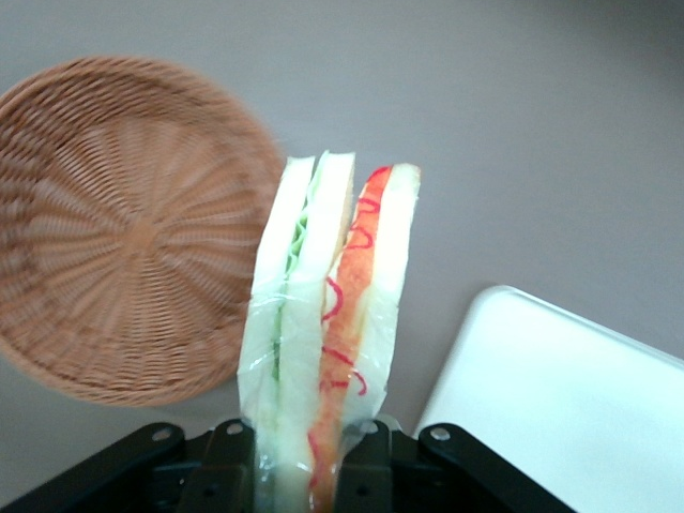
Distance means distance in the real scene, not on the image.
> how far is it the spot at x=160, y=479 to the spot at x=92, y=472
roughly 1.5 cm
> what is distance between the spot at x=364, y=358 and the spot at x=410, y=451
roughly 3.1 cm
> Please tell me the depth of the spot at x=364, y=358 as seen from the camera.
roughly 10.4 cm
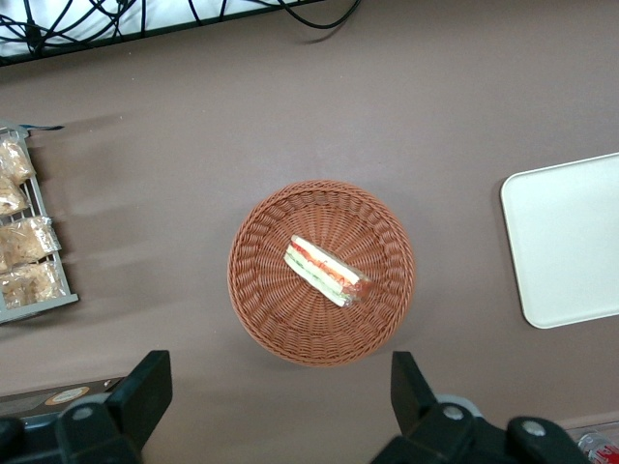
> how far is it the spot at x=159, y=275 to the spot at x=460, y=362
roughly 54.1 cm
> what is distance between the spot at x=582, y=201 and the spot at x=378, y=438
roughly 53.0 cm
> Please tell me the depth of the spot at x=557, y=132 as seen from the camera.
roughly 62.7 cm
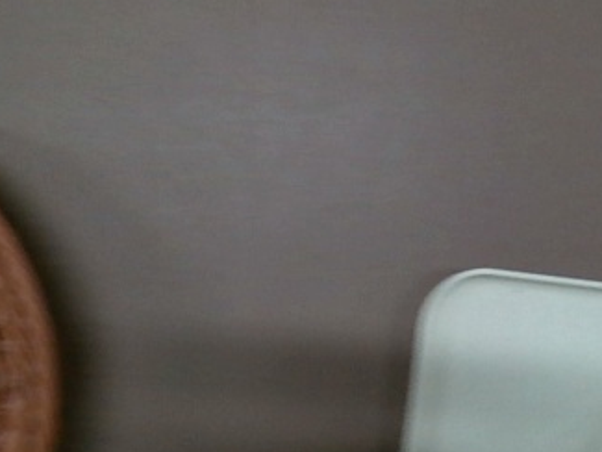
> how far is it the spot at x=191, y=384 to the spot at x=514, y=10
roughly 26.8 cm
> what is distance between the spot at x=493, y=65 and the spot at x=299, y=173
roughly 12.0 cm
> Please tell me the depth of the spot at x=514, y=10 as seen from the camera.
roughly 38.9 cm
